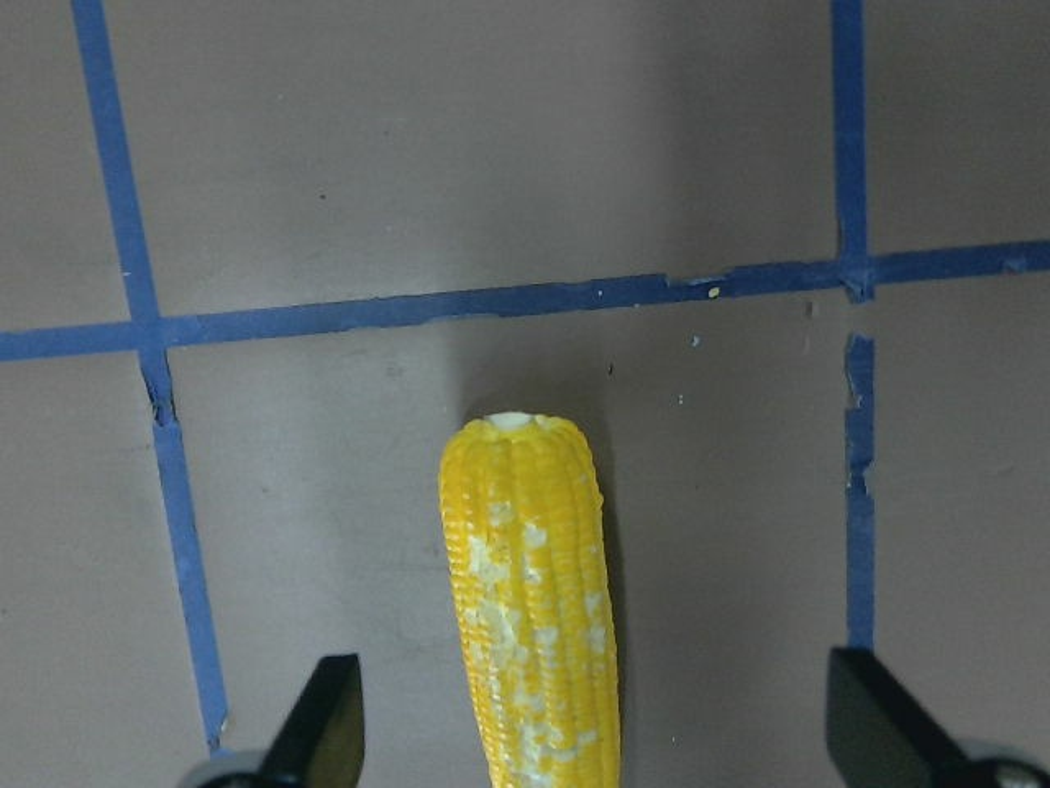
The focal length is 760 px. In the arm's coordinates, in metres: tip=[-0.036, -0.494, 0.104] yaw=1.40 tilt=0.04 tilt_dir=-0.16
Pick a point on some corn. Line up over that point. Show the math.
Corn: pixel (519, 485)
Going straight down, the gripper lands at: (573, 559)
Gap right in the image ≈ -0.016 m
Gap up in the image ≈ 0.023 m
Image right, in the arm's axes = (cos(yaw), sin(yaw)) = (cos(1.40), sin(1.40)) = (0.170, 0.985)
Image up, in the arm's axes = (-sin(yaw), cos(yaw)) = (-0.985, 0.170)
Move = gap right * image right + gap up * image up = -0.016 * (0.170, 0.985) + 0.023 * (-0.985, 0.170) = (-0.025, -0.012) m
Target = tip + move = (-0.036, -0.494) + (-0.025, -0.012) = (-0.061, -0.506) m
Length of the move = sqrt((-0.025)^2 + (-0.012)^2) = 0.028 m
Lined up to begin with (within 0.02 m)? 0.028 >= 0.02, so no
